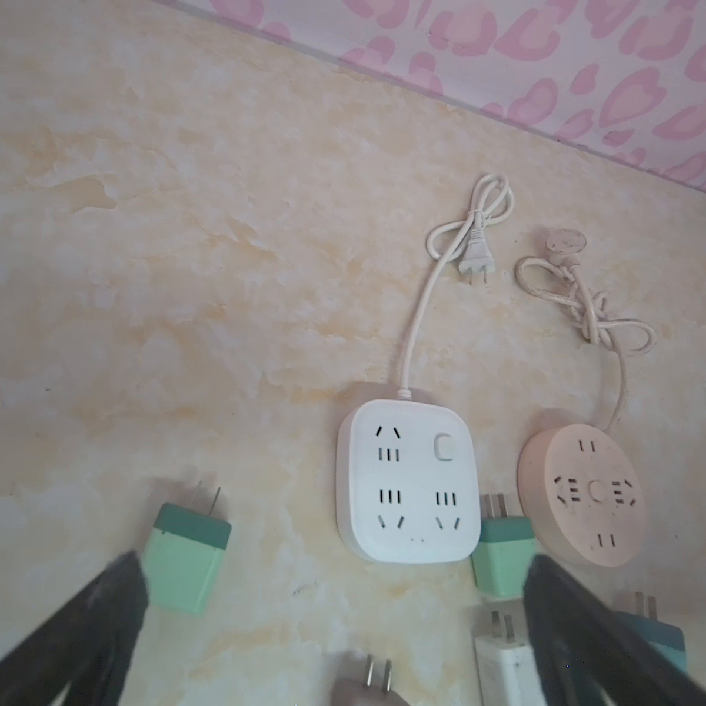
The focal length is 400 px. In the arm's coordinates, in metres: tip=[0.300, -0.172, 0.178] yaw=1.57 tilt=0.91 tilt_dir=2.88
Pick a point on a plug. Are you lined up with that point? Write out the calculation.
Plug: pixel (182, 557)
Spot straight below the gripper: (236, 552)
Gap right in the picture ≈ -0.032 m
Gap up in the picture ≈ -0.001 m
Picture right, in the arm's axes = (cos(yaw), sin(yaw)) = (cos(1.57), sin(1.57)) = (0.001, 1.000)
Picture up, in the arm's axes = (-sin(yaw), cos(yaw)) = (-1.000, 0.001)
Move = gap right × picture right + gap up × picture up = -0.032 × (0.001, 1.000) + (-0.001) × (-1.000, 0.001) = (0.001, -0.032) m
Target = tip + move = (0.300, -0.172) + (0.001, -0.032) = (0.301, -0.204) m
Length of the move = √(0.001² + (-0.032)²) = 0.032 m
Lined up (within 0.02 m)? 0.032 ≥ 0.02, so no
